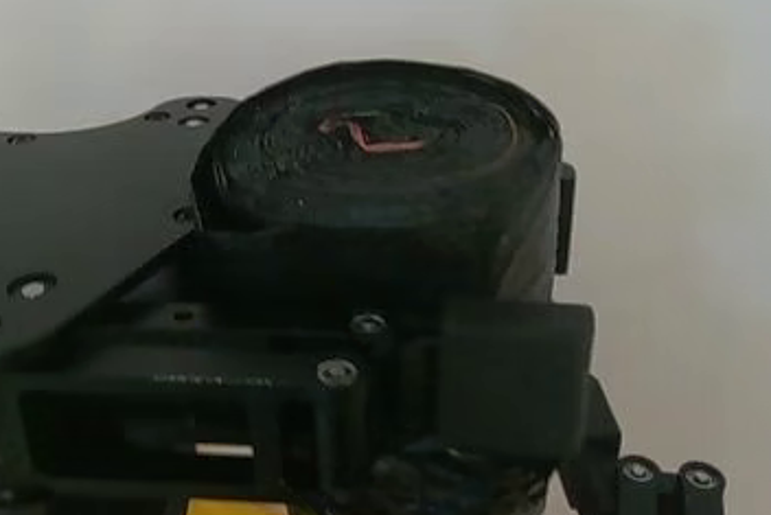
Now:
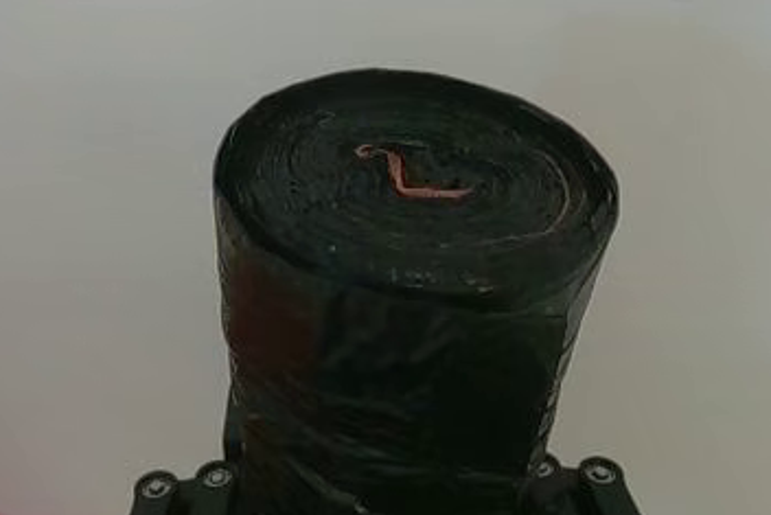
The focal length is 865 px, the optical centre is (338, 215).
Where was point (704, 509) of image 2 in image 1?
out of view
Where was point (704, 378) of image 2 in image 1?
out of view
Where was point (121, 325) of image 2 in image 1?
out of view
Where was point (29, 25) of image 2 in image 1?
out of view
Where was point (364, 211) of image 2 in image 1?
on the gripper
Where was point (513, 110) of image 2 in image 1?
on the gripper
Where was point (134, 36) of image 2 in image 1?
out of view
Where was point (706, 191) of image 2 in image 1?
out of view
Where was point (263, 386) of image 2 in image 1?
on the gripper
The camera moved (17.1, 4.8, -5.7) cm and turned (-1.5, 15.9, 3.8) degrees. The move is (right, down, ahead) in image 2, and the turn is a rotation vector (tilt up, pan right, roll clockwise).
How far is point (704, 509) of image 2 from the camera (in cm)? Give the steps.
In image 1: out of view, so can't triangulate
Depth ≈ 22.6 cm
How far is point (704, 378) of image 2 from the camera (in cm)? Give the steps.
In image 1: out of view, so can't triangulate
Depth ≈ 21.1 cm
